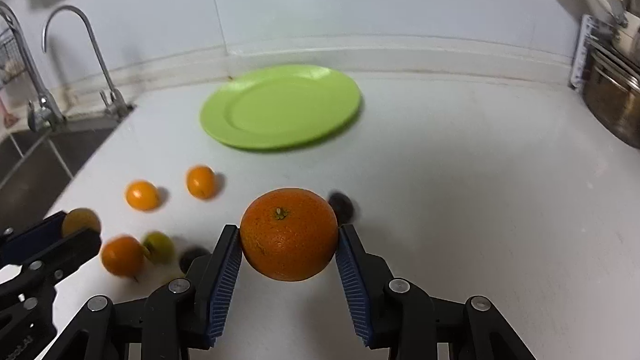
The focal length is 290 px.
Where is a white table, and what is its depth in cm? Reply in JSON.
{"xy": [469, 207], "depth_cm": 22.1}
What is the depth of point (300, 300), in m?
0.19
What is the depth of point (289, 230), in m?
0.10
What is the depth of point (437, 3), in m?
0.37
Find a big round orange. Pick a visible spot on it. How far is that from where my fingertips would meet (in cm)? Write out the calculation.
Where the fingertips would meet: pixel (290, 234), depth ≈ 12.9 cm
Big round orange: pixel (289, 240), depth ≈ 10.1 cm
Ahead = object depth - fingertip depth = 10.1 - 12.9 = -2.8 cm
Right of the fingertips ≈ -0.1 cm
Down from the fingertips ≈ -0.6 cm
Total distance = sqrt(ahead^2 + right^2 + down^2) = sqrt((-2.8)^2 + (-0.1)^2 + (-0.6)^2) = 2.9 cm
